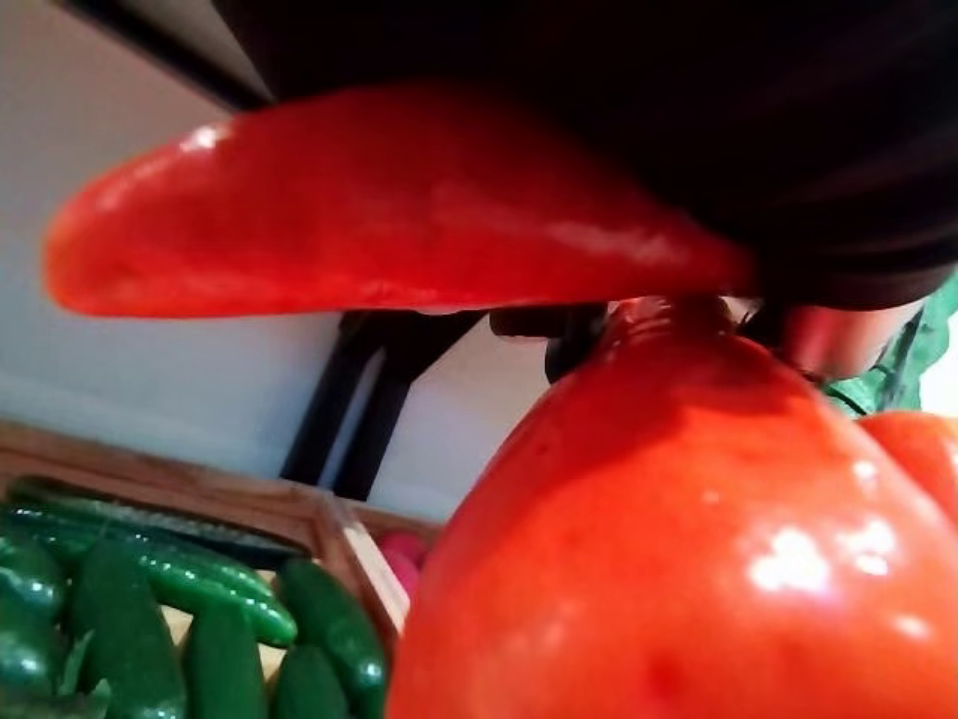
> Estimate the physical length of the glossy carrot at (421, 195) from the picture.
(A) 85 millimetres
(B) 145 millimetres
A
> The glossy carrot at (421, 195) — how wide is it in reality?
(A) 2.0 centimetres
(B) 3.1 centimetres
B
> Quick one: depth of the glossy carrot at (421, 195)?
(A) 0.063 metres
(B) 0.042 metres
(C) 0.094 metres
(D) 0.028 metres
A
